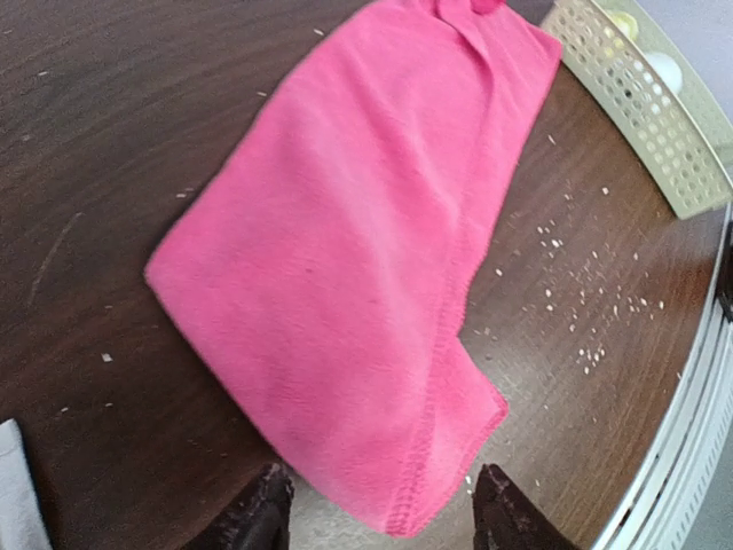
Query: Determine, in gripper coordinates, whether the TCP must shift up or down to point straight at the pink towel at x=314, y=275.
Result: up
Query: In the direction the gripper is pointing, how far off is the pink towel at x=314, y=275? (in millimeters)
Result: 90
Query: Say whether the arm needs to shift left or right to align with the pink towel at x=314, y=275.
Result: left
